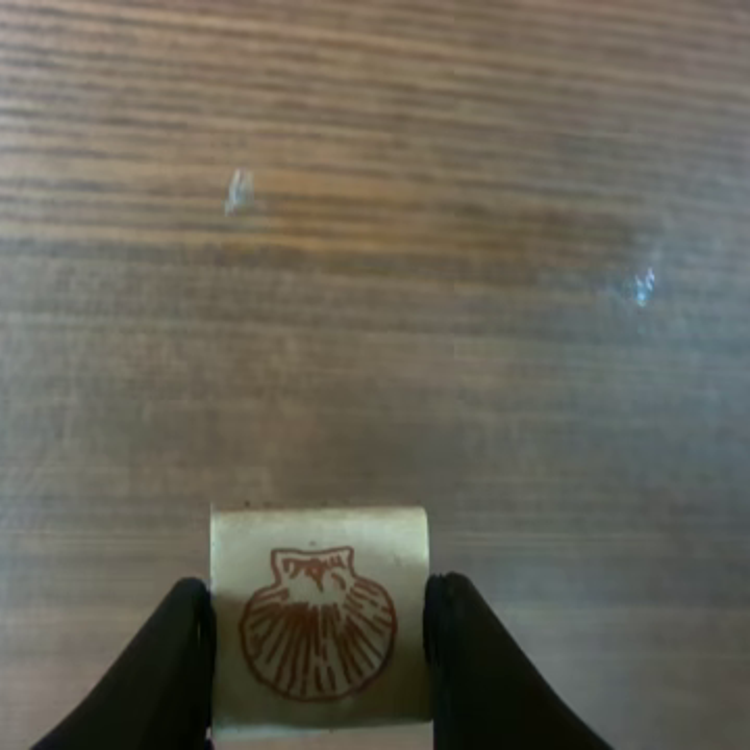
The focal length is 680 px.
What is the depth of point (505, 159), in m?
0.133
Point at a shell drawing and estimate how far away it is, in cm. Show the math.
Pixel: (317, 626)
Edge pixels: (240, 626), (396, 622)
Size in pixels = sqrt((396 - 240)^2 + (626 - 622)^2) = 156 px
Real size ≈ 2.1 cm
Depth = focal length * real size / size in pixels = 680 * 2.1 / 156 = 9.2 cm
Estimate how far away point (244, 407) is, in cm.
13.9
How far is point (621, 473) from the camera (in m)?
0.155
